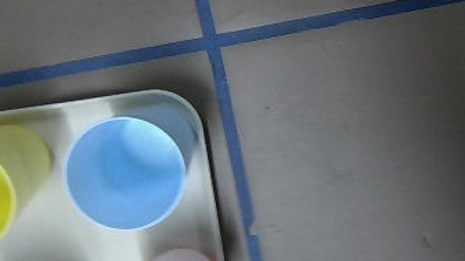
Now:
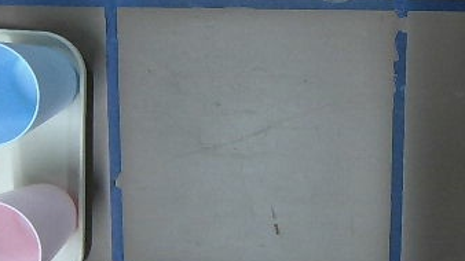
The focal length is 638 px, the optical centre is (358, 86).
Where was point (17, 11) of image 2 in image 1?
[111, 74]
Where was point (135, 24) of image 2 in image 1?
[243, 61]
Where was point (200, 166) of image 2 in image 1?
[337, 196]
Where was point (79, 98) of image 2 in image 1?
[198, 152]
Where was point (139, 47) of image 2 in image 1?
[251, 84]
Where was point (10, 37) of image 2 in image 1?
[111, 104]
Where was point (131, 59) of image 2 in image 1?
[244, 99]
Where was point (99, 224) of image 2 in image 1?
out of view
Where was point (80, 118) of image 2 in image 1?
[203, 173]
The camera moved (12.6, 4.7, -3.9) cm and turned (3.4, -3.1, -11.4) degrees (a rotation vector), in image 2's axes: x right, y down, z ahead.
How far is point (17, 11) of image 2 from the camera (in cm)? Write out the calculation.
Same point in image 1: (111, 74)
Lens distortion: small
Without the rotation = (111, 74) rotated by (-3.4, 3.1, 11.4) degrees = (153, 67)
Parallax in x = 153 - 17 = 136 px
Pixels from centre = 153 - 358 = -205 px
Depth = (focal length * move right - pixels from centre * move ahead) / parallax = (638 * 12.6 - (-205) * (-3.9)) / 136 = (8038.8 - 799.5) / 136 = 7239.3 / 136 = 53.2 cm
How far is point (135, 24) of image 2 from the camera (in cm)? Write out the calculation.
Same point in image 1: (243, 61)
Lens distortion: small
Without the rotation = (243, 61) rotated by (-3.4, 3.1, 11.4) degrees = (282, 80)
Parallax in x = 282 - 135 = 147 px
Pixels from centre = 282 - 358 = -76 px
Depth = (focal length * move right - pixels from centre * move ahead) / parallax = (638 * 12.6 - (-76) * (-3.9)) / 147 = (8038.8 - 296.4) / 147 = 7742.4 / 147 = 52.7 cm
